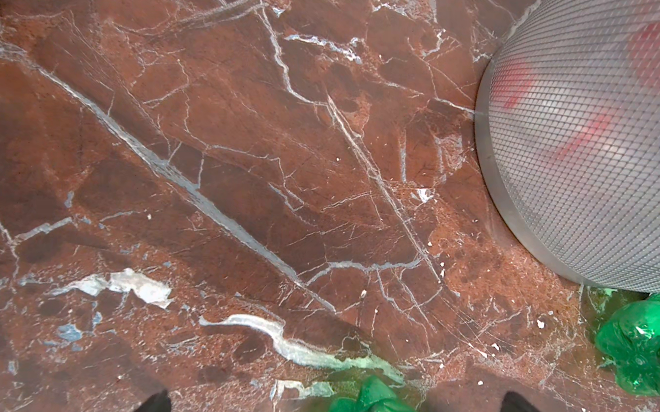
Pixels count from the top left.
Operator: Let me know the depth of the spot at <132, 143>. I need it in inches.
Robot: ~7.6 inches.
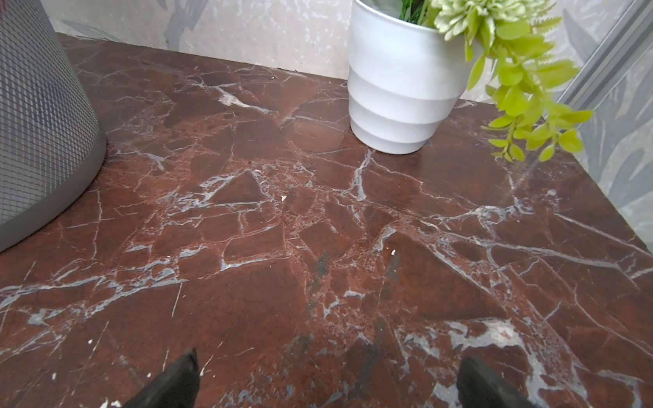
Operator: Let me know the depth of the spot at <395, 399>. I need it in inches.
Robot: ~5.6 inches.
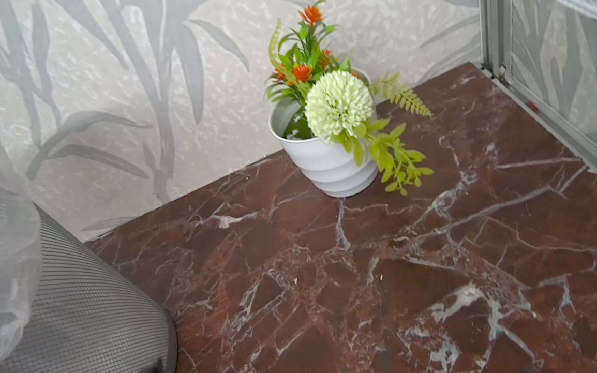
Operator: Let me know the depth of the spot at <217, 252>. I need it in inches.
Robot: ~19.5 inches.
